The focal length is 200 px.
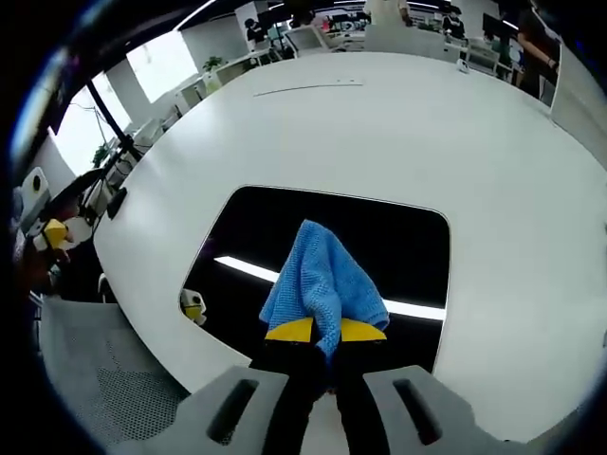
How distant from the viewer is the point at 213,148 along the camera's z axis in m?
0.312

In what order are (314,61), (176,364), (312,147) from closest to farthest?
1. (176,364)
2. (312,147)
3. (314,61)

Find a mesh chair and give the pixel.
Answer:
(104, 379)

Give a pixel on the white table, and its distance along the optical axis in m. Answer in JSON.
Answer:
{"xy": [398, 123], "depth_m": 0.239}

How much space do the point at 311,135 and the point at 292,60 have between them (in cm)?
89.0

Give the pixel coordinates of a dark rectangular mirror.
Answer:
[275, 227]

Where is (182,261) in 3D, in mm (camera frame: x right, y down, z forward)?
(-149, 34, 187)

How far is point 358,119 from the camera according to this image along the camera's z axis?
25.9 centimetres

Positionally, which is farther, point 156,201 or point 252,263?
point 156,201

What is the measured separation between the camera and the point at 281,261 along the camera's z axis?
6.29 inches

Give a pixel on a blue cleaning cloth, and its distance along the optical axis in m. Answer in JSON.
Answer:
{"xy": [321, 275], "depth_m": 0.105}

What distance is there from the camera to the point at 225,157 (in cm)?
27.9

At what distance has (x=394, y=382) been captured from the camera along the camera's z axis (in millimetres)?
51

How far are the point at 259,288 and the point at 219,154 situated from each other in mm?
250

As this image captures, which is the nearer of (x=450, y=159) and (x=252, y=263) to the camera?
(x=252, y=263)

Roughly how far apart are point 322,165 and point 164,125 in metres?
5.005

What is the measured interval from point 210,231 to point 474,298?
25.6 centimetres

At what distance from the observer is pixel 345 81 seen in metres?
0.370

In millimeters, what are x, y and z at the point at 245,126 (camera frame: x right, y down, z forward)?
(-133, -200, 328)

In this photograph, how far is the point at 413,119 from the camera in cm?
24.0

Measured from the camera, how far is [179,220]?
0.226m
